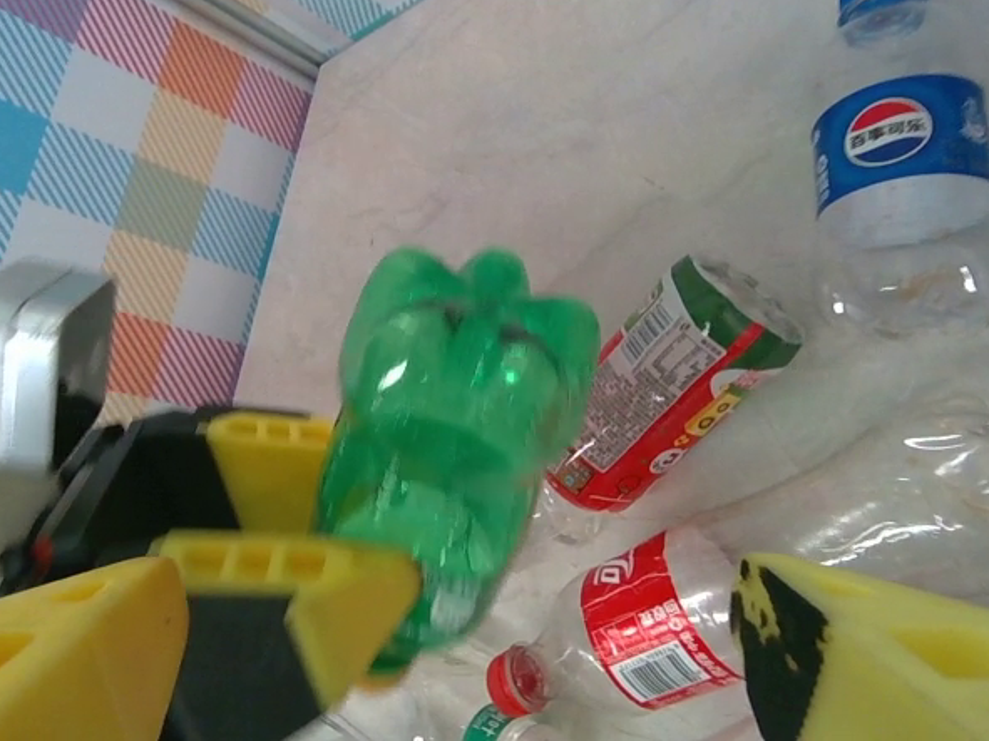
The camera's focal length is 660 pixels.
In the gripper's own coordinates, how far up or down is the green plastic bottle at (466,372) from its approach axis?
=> up 0.4 cm
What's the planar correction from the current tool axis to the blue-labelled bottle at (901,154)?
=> right 15.9 cm and up 3.0 cm
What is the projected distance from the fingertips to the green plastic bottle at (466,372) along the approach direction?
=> approx. 5.6 cm
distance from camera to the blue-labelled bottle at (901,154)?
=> approx. 23.0 cm
